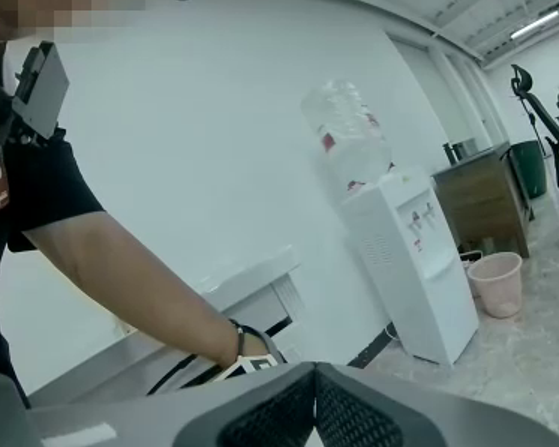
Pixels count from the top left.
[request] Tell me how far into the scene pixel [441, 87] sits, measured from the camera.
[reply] 2.597 m.
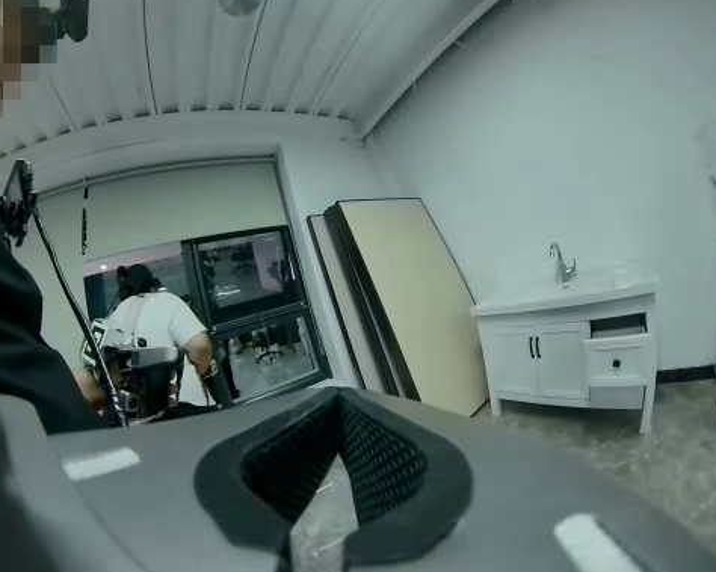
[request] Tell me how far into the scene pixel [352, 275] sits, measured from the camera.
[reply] 1.740 m.
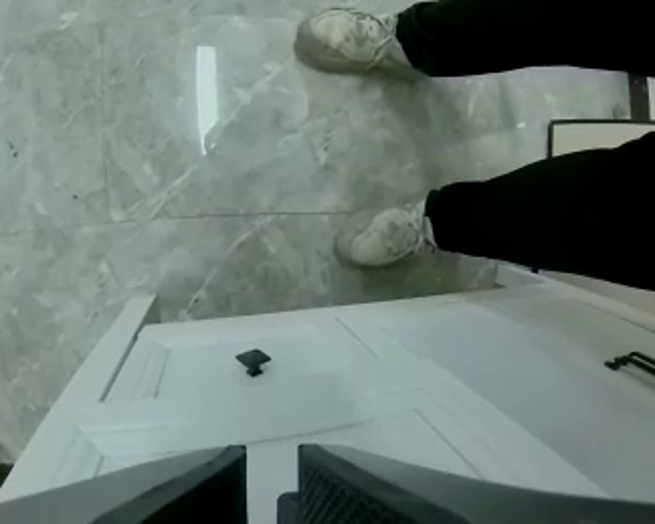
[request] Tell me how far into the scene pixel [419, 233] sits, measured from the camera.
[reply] 0.609 m.
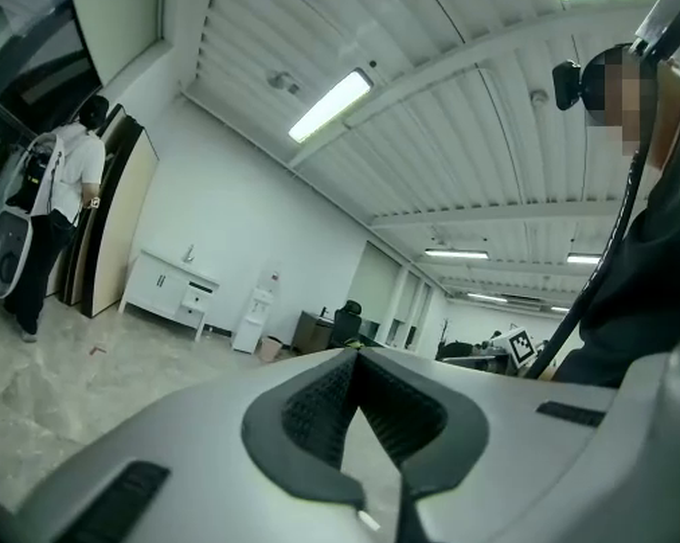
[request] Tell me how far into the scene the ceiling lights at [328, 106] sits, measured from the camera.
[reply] 1.406 m.
